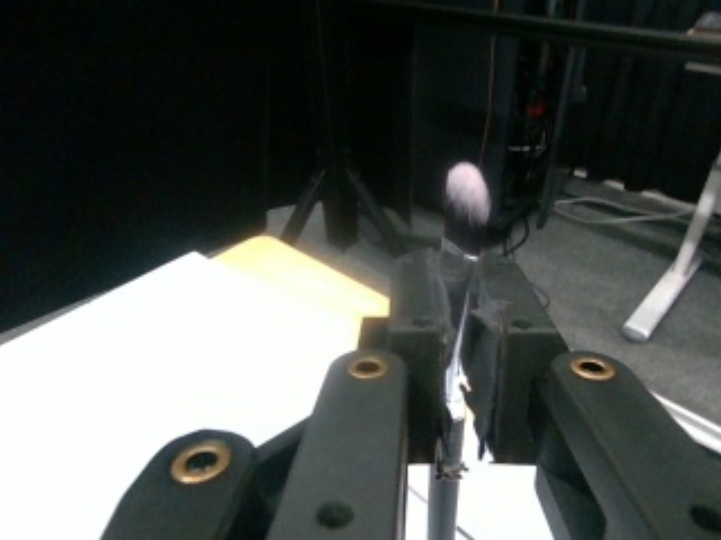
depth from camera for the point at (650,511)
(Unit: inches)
Roughly 1.7 in.
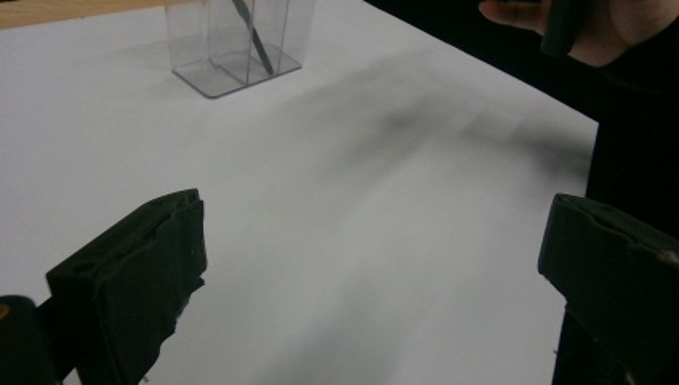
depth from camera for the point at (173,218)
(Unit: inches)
Roughly 2.9 in.
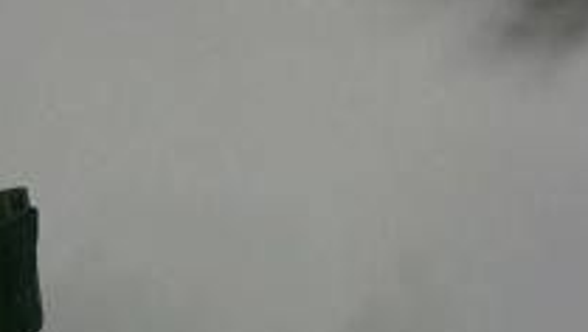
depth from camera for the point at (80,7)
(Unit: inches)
Roughly 10.2 in.
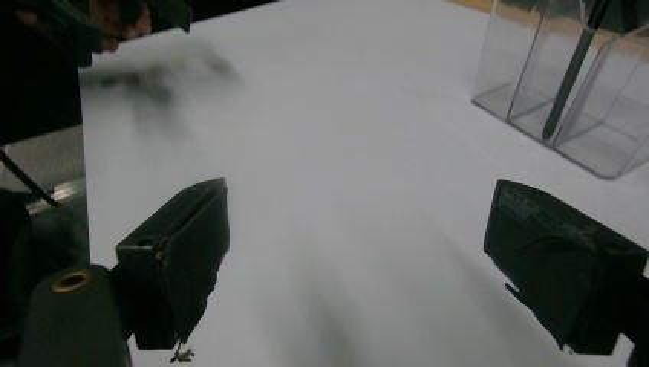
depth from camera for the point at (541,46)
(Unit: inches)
Roughly 8.8 in.
